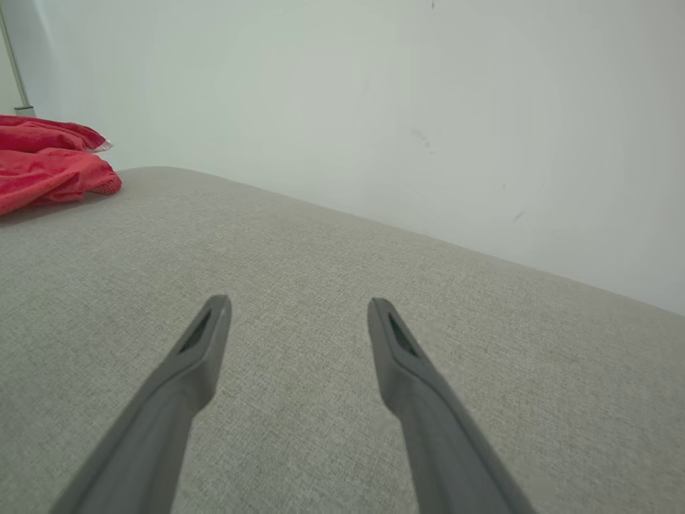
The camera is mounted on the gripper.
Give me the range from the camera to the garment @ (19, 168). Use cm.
34.0 cm.
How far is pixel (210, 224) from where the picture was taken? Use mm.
Depth: 351 mm.
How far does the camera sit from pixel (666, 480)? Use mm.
Approximately 177 mm.
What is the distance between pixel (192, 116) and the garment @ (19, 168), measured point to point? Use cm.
45.7 cm or so.
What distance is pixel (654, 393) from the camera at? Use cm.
Roughly 22.7 cm from the viewpoint.
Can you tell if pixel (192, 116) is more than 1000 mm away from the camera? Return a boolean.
false
